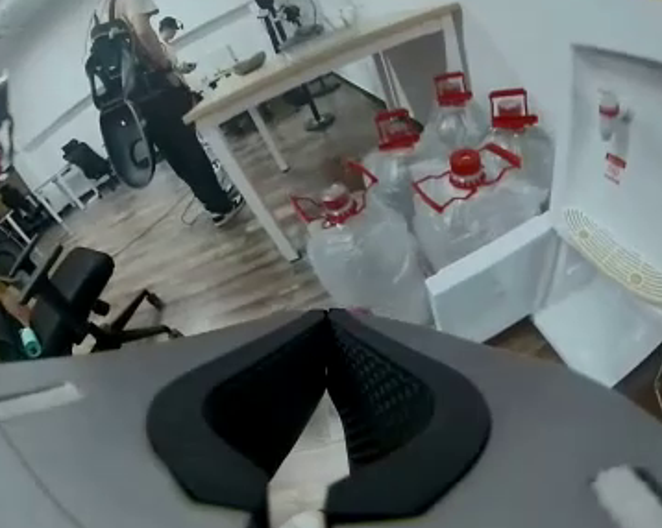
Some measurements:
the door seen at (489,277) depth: 0.51m
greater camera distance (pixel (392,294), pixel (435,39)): pixel (435,39)
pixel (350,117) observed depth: 2.08m
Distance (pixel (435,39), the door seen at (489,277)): 0.93m
